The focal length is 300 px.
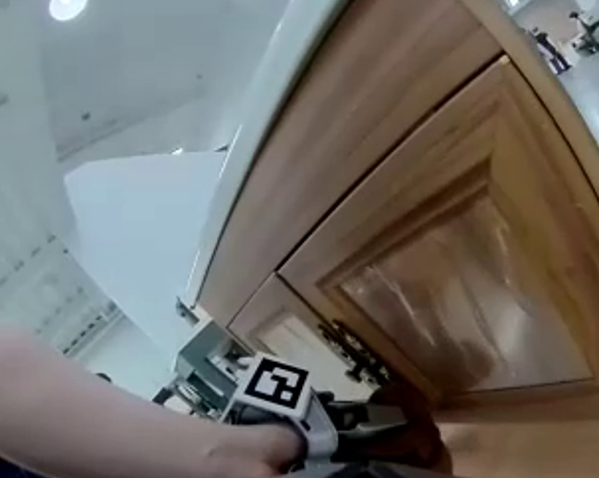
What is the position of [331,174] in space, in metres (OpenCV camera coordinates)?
(0.021, -0.045, 0.211)

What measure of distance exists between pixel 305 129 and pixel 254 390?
8.49 inches

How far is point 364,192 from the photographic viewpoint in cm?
20.1

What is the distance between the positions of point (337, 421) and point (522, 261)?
0.22m

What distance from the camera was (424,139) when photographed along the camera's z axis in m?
0.16

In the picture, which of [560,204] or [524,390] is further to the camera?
[524,390]

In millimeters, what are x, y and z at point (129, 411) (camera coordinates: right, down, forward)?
(-141, 124, 203)

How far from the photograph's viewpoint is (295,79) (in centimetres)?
18.5

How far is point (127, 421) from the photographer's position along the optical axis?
0.641 ft

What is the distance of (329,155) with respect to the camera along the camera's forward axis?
8.01 inches

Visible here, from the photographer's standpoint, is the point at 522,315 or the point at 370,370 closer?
the point at 522,315

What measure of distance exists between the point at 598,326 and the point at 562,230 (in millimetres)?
77

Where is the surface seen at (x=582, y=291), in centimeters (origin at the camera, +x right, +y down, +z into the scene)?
(16.5, 2.1, 12.6)

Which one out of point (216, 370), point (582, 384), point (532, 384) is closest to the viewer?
point (582, 384)

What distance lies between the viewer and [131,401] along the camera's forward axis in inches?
8.36

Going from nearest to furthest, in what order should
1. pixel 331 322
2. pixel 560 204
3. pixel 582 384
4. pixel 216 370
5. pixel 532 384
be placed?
pixel 560 204 → pixel 582 384 → pixel 532 384 → pixel 331 322 → pixel 216 370

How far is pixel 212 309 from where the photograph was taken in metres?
0.52

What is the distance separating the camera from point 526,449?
0.34 m

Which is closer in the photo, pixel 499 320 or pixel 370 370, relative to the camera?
pixel 499 320

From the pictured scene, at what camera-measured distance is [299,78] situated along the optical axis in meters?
0.18

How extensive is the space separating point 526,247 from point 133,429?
11.89 inches

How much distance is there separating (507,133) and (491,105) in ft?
0.05

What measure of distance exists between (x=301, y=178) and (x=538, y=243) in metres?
0.17
